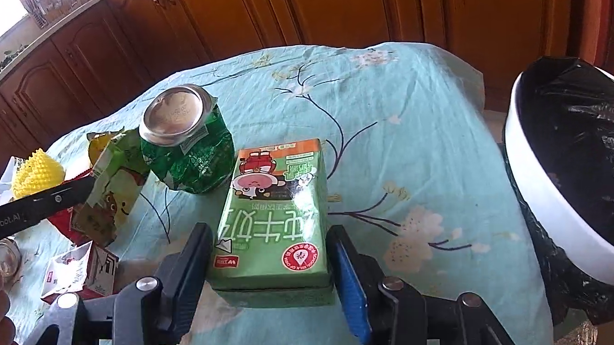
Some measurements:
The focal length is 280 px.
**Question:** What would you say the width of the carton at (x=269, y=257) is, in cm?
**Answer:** 4.5

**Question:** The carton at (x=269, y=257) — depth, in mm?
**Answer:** 102

